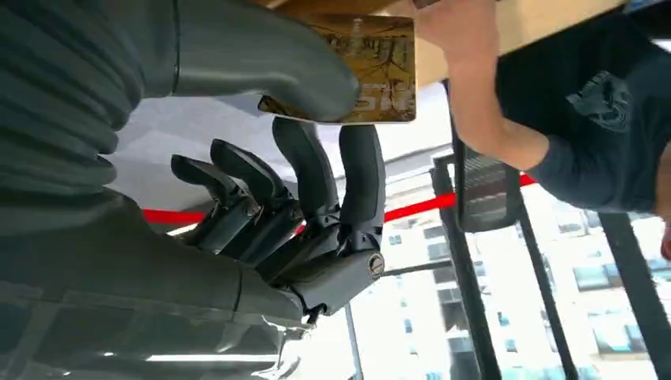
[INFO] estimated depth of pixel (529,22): 383 mm.
